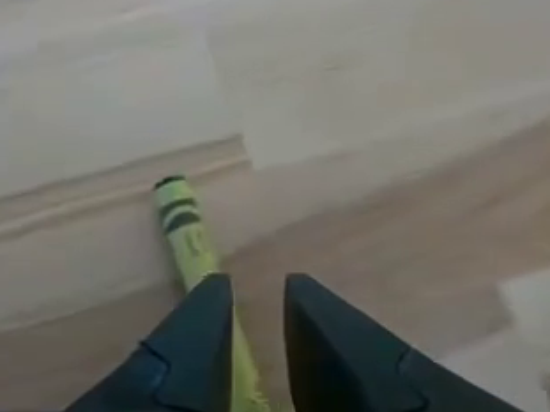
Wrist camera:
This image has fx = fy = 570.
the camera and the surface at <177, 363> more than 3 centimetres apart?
Yes.
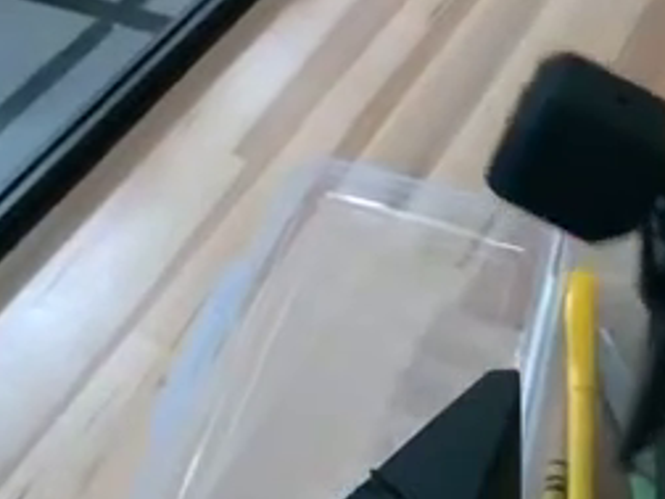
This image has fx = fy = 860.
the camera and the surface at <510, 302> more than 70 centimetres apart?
No.
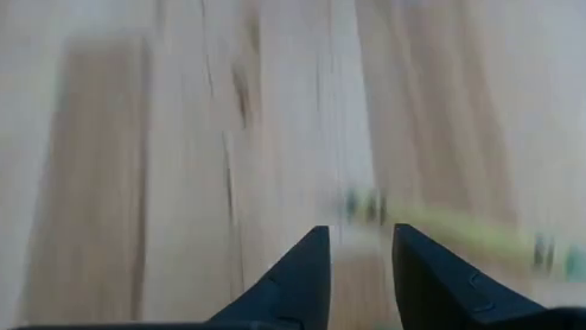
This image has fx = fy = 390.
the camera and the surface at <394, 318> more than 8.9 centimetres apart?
Yes.
